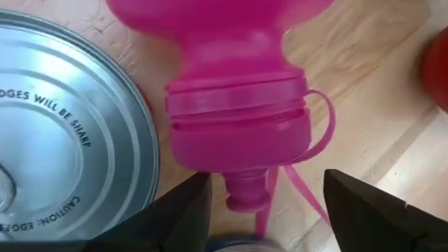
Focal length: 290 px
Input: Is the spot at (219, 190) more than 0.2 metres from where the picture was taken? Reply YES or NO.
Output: NO
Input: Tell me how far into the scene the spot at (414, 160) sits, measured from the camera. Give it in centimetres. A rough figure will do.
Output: 16 centimetres
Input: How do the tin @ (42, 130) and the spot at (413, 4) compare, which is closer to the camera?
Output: The tin @ (42, 130)
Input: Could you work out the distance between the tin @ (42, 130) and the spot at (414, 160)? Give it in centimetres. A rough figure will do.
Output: 19 centimetres
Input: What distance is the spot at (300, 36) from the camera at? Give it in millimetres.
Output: 139 millimetres
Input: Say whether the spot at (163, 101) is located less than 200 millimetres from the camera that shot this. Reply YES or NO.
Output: YES
